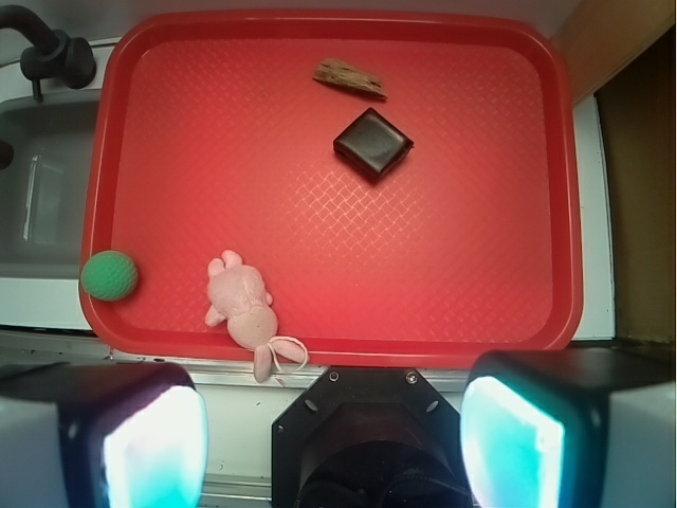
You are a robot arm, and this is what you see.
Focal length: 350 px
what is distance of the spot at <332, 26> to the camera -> 33.8 centimeters
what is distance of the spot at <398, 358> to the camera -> 30.4 centimeters
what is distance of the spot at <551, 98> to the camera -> 33.2 centimeters
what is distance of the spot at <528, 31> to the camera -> 32.9 centimeters
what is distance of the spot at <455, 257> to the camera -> 32.6 centimeters
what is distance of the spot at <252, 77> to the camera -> 34.2 centimeters
